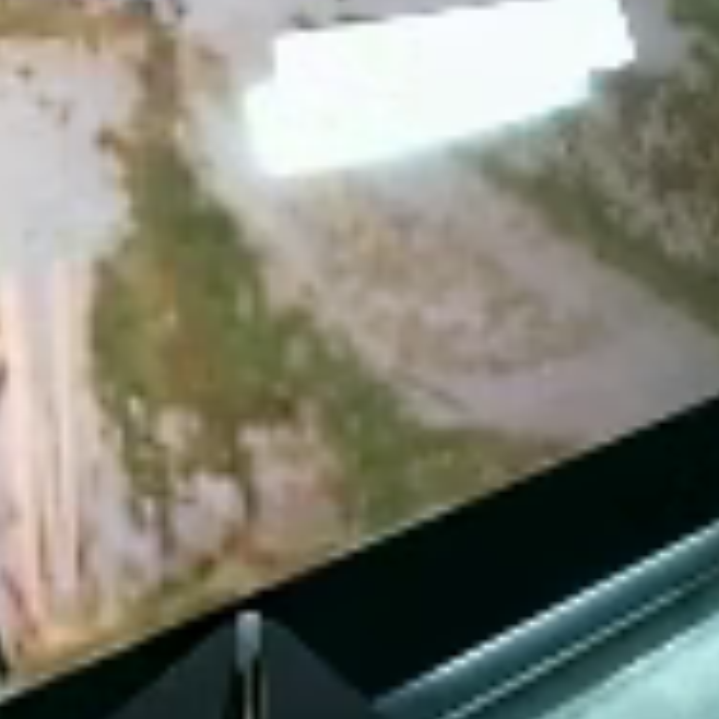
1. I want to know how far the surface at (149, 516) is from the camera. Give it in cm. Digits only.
46.5
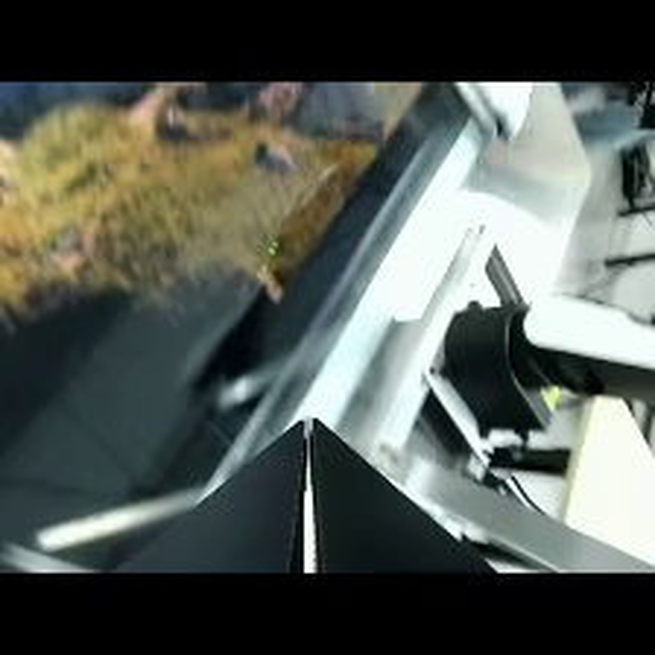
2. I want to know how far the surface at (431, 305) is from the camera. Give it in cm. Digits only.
76.0
